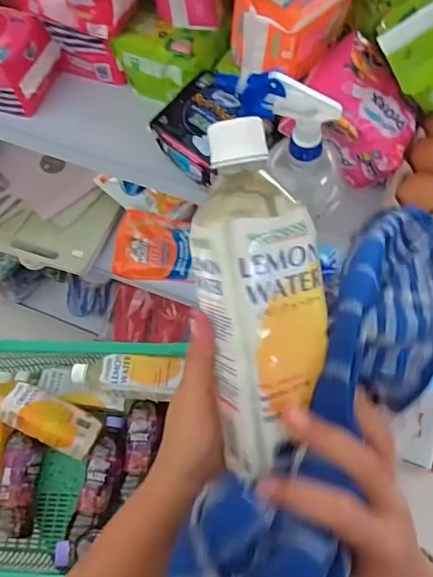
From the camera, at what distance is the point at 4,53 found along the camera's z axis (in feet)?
1.827

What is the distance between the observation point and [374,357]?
28.4cm

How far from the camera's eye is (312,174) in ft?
1.622

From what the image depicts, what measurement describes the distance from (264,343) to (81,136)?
1.668ft

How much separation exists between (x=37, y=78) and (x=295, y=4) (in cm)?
32.5

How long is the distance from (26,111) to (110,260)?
1.291ft

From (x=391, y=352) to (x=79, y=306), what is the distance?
107.7 centimetres

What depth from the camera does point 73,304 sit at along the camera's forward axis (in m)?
1.273

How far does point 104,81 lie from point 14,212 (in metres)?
0.448

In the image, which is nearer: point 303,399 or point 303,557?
point 303,557

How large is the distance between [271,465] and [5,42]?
0.540 meters

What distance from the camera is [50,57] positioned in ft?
1.993

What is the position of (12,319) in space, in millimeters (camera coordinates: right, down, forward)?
(-619, 93, 1566)

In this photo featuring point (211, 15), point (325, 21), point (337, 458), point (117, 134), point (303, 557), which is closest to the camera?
point (303, 557)

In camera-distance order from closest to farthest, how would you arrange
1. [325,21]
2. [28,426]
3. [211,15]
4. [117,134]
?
1. [325,21]
2. [211,15]
3. [117,134]
4. [28,426]

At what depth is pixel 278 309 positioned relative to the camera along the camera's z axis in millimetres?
259

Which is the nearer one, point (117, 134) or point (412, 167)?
point (412, 167)

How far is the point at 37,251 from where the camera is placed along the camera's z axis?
968mm

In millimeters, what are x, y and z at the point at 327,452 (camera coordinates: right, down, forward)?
(57, 84, 261)

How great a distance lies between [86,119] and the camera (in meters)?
0.657

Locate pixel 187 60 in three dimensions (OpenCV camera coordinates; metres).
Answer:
(-0.033, -0.255, 0.550)

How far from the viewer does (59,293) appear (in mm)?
1333
